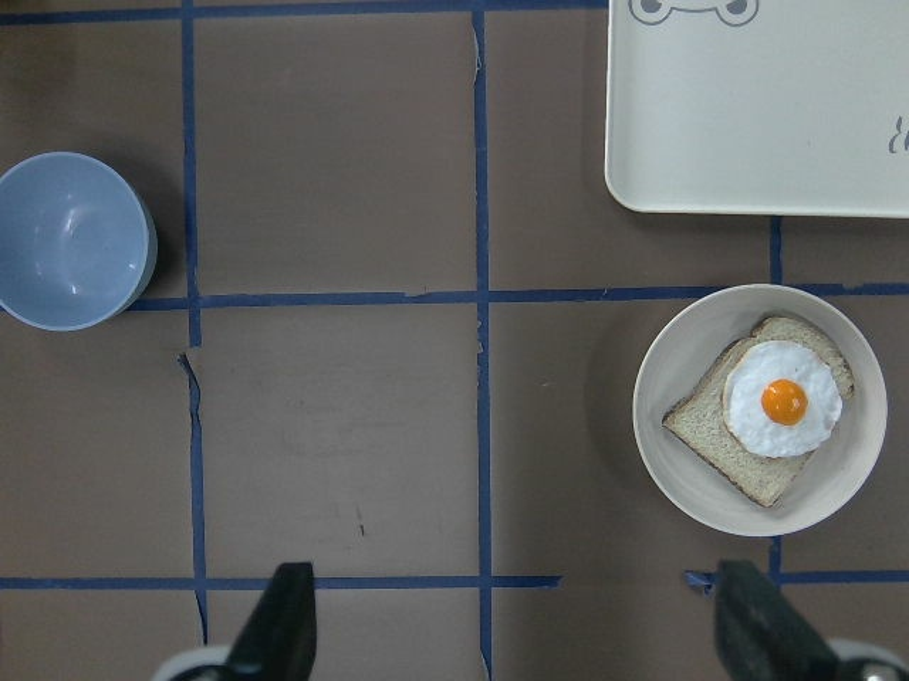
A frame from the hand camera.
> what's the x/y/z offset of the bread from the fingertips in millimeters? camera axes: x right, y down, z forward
(176, 5, 361)
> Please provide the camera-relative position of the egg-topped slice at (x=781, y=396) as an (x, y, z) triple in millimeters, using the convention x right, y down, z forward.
(250, 41, 508)
